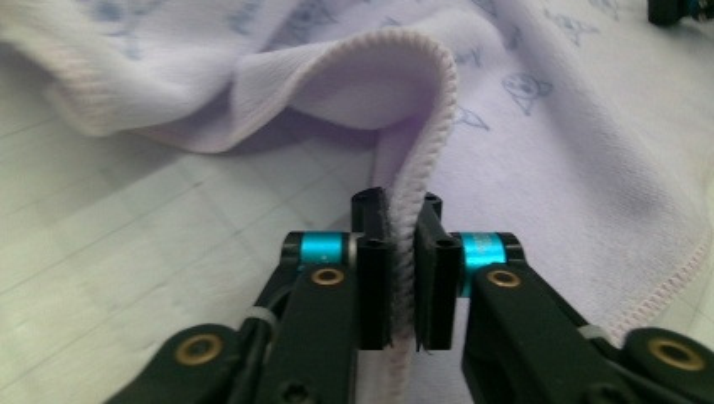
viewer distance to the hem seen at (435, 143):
9 centimetres.
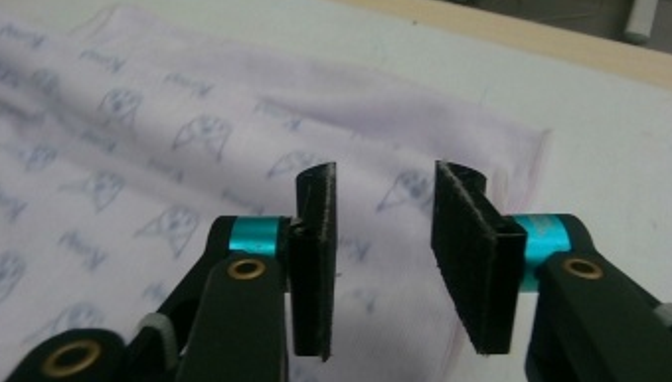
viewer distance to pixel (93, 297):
19 centimetres.
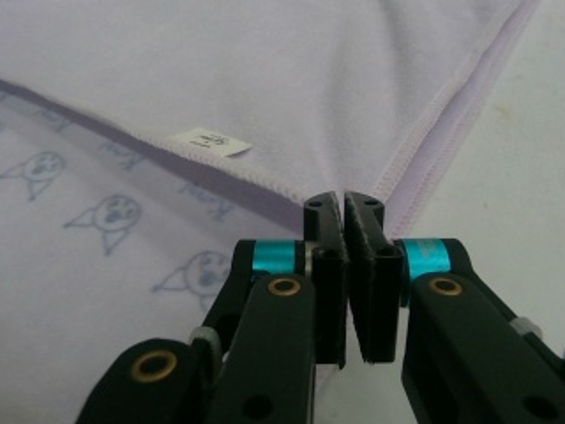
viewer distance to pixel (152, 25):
27 centimetres.
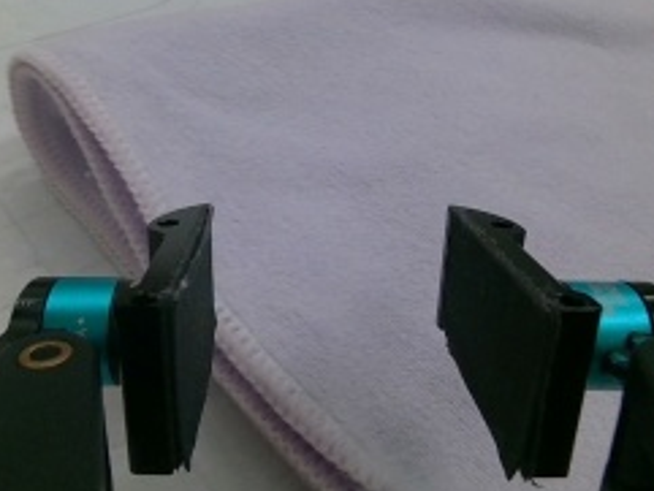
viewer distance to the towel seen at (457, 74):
24 centimetres.
